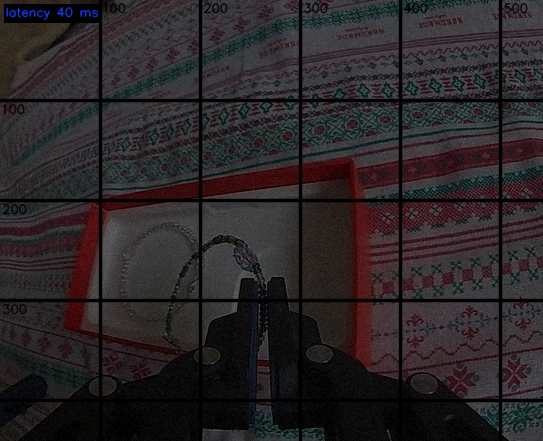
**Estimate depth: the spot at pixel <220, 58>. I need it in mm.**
302 millimeters

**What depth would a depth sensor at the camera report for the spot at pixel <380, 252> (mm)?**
189 millimeters

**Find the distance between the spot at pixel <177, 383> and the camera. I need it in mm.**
70 millimeters

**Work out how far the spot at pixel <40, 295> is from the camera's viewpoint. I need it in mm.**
260 millimeters

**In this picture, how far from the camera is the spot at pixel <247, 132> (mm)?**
244 millimeters

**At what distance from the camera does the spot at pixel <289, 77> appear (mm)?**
258 millimeters

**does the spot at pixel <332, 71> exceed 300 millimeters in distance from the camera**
no

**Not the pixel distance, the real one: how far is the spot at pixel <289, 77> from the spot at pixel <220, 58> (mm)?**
89 millimeters

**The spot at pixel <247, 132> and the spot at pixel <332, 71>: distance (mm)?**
84 millimeters

